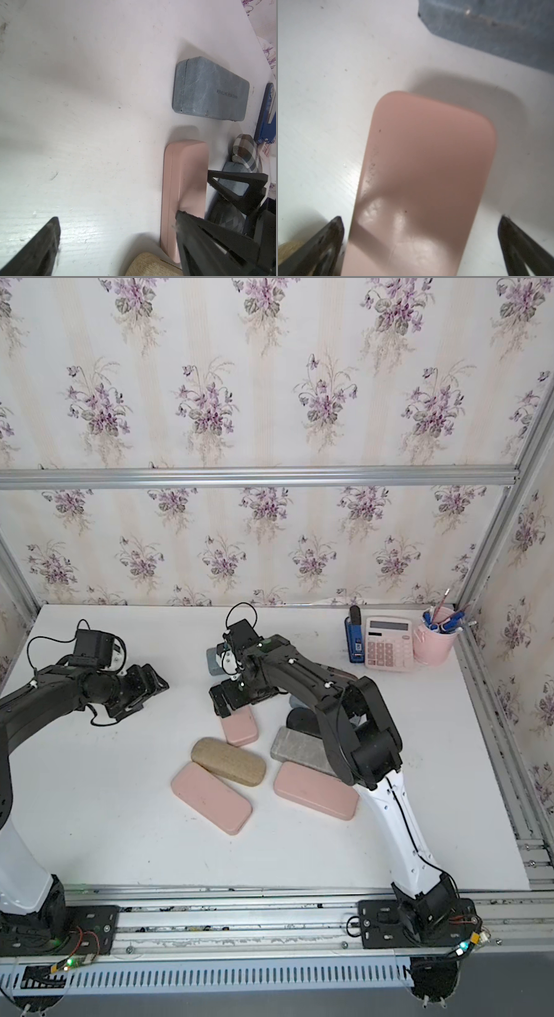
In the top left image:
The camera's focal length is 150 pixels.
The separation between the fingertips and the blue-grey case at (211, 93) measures 19.3 centimeters.
